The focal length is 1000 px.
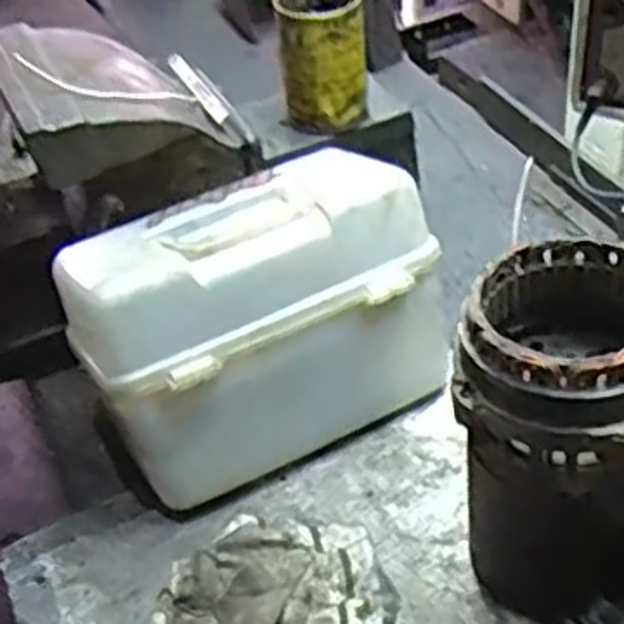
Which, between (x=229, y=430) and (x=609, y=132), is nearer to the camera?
(x=229, y=430)

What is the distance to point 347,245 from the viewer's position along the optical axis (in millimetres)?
735

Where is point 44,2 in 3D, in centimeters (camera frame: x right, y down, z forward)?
(-40.5, -46.7, 154.1)

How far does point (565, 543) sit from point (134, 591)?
31.8cm

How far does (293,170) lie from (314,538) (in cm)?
29.7

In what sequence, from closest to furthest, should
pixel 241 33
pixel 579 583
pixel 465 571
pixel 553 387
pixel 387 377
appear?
pixel 553 387 → pixel 579 583 → pixel 465 571 → pixel 387 377 → pixel 241 33

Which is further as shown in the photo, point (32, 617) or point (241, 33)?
point (241, 33)

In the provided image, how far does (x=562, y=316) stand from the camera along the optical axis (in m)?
0.660

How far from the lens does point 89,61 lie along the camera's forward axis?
863 mm

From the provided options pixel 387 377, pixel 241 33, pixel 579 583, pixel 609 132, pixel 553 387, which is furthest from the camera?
pixel 241 33

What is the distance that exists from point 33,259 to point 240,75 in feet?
1.977

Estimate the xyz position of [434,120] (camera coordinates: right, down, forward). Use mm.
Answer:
(149, -232, 1224)

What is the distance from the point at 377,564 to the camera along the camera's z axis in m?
0.706

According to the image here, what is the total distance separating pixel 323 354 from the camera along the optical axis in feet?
2.428

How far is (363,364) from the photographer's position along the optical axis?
0.755 m

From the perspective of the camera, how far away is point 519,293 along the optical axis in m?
0.611

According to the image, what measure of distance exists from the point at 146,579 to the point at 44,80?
1.272 ft

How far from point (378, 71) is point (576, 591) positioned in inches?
31.65

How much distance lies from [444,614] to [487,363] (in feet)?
0.729

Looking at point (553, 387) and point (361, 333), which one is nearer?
point (553, 387)

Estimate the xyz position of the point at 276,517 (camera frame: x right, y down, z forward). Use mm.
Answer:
(-27, 154, 742)

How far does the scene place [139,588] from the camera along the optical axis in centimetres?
72.4

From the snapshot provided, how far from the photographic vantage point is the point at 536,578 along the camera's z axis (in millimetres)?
614
